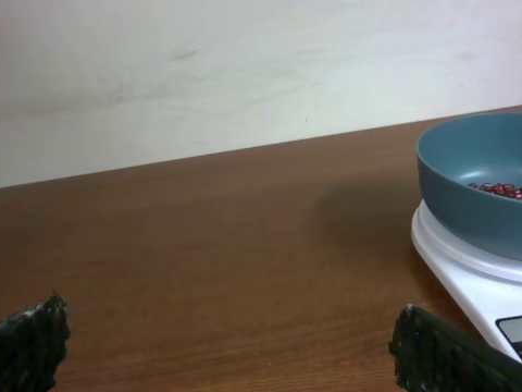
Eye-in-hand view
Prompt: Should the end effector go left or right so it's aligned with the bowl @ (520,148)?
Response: right

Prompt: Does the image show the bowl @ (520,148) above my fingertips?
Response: yes

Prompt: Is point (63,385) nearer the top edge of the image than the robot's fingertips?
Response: no

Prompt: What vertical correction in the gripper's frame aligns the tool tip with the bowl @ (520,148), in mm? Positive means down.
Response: 35

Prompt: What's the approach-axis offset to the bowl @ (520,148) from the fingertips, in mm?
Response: 253

